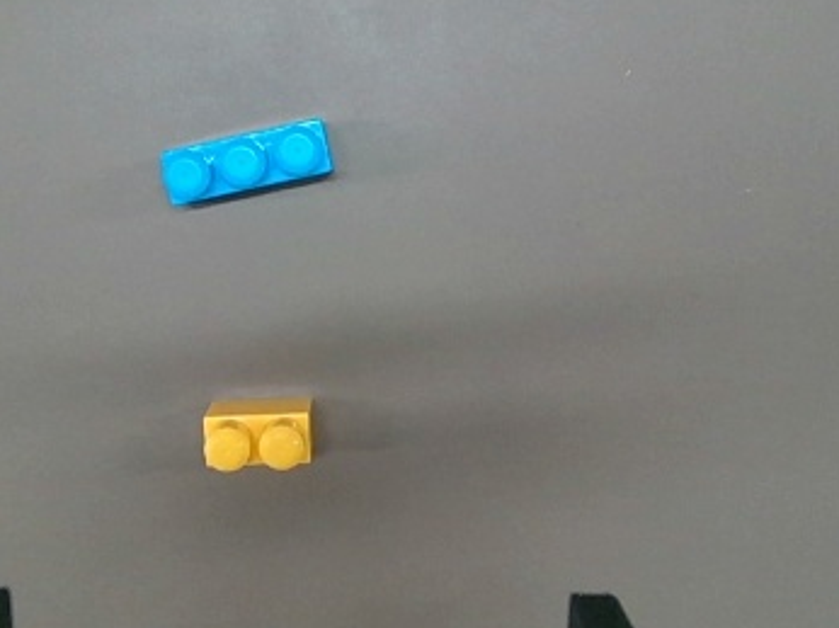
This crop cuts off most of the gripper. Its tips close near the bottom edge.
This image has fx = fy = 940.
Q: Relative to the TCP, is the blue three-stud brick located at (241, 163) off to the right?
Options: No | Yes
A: No
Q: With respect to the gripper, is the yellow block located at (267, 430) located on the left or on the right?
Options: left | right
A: left
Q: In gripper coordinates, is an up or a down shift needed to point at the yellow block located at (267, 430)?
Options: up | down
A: down
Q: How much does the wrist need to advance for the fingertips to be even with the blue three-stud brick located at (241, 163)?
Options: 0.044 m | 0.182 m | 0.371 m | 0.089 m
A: 0.371 m
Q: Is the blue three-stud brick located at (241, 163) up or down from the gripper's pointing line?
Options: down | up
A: up
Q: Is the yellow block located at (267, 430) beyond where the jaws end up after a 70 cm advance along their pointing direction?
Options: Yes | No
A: No
